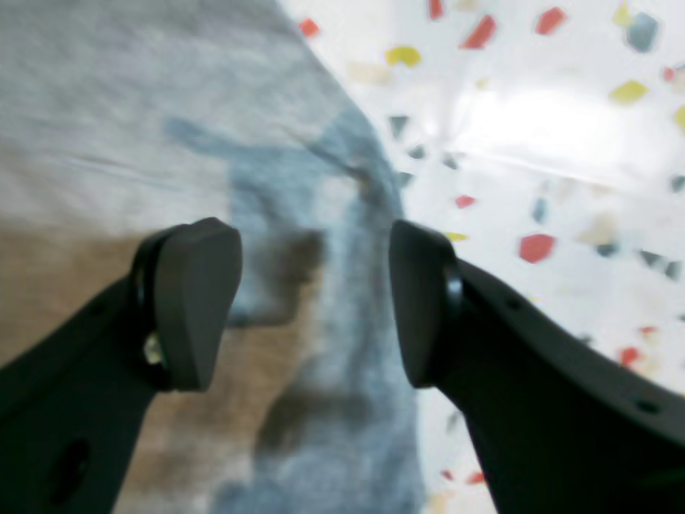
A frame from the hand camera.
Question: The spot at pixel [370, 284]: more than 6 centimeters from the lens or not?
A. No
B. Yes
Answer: B

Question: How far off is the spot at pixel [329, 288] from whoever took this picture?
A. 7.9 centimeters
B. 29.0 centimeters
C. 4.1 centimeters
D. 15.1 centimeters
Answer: D

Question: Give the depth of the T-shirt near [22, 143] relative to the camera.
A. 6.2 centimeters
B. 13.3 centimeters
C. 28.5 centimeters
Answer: B

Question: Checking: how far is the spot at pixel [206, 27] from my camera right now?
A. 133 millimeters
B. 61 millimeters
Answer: A

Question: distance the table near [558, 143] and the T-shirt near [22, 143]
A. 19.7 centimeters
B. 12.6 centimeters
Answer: A

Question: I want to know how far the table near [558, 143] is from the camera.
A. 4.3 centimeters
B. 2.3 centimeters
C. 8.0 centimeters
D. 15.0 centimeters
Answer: D

